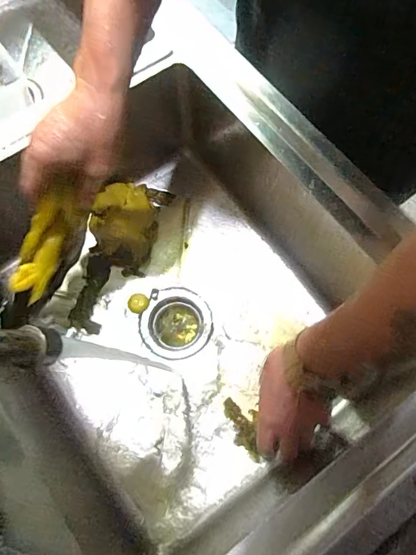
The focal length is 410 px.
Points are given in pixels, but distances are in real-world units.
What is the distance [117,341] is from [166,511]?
0.813ft

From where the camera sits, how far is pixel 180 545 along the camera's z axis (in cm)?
52.6

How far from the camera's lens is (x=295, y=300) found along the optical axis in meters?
0.66

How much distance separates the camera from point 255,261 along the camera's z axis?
27.17 inches

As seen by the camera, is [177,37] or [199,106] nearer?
[177,37]

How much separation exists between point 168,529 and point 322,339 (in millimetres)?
322

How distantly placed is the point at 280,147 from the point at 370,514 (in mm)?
409

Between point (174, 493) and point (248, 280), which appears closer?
point (174, 493)

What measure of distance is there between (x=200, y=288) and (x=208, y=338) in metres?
0.08

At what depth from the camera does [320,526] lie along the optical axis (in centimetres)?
37.8

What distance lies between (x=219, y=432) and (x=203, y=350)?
0.12 metres

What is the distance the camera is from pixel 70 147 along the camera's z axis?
40.6 centimetres

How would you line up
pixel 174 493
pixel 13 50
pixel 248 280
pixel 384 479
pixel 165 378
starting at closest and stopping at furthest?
pixel 384 479 < pixel 174 493 < pixel 165 378 < pixel 248 280 < pixel 13 50

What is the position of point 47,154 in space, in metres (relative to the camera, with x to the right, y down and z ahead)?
(-0.157, -0.121, 0.407)

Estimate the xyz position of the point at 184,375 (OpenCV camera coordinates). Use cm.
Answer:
(-3.5, 14.6, 61.9)

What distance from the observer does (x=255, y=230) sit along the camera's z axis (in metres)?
0.69

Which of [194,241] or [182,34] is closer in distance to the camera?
[182,34]

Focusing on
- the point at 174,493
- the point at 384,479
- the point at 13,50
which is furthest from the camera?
the point at 13,50

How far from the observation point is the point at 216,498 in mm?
553

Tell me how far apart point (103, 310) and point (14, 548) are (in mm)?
352

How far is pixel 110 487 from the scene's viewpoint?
0.55 metres

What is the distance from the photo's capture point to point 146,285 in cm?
67.2

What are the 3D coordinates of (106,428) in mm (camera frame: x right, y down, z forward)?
(-143, 212, 583)
